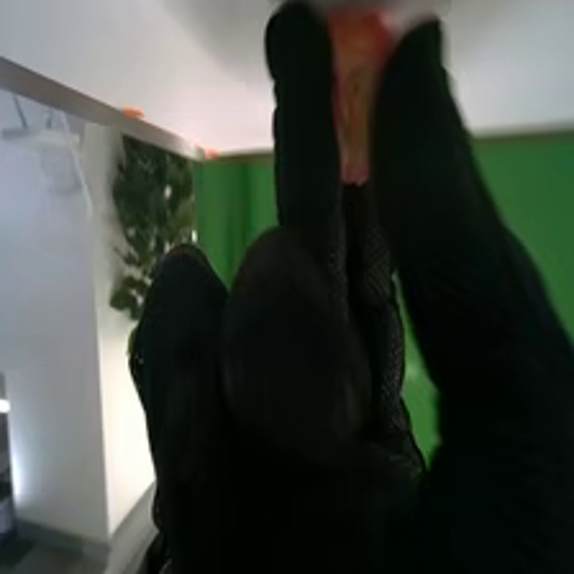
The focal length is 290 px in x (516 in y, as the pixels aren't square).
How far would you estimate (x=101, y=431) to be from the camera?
2536 mm

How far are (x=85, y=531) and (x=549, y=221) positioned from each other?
349.5 centimetres

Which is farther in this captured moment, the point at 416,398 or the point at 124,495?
the point at 124,495

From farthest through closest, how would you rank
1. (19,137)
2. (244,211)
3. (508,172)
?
(19,137) → (244,211) → (508,172)

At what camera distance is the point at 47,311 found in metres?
2.492

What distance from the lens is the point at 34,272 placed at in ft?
8.122

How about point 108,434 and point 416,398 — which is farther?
point 108,434

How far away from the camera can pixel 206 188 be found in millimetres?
1351

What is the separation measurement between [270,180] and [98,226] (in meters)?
1.963

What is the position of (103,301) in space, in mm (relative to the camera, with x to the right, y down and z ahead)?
(-1654, 80, 2556)

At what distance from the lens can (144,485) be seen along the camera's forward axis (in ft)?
9.980

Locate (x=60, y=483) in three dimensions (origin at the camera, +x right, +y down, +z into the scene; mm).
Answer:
(-2093, 1016, 2615)

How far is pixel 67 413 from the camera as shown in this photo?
255.2 cm

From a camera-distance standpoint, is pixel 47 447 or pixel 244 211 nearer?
pixel 244 211

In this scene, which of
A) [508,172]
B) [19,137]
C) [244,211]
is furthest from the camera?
[19,137]

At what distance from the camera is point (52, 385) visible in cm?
254.4

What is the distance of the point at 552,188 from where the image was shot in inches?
38.63

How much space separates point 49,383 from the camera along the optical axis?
100.15 inches

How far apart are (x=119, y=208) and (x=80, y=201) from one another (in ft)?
1.066

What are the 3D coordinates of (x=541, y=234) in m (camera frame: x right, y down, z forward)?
(0.872, -0.098, 0.992)

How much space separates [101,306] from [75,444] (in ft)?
2.452

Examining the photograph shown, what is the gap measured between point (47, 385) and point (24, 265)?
620 mm

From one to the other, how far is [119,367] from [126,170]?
1043 mm
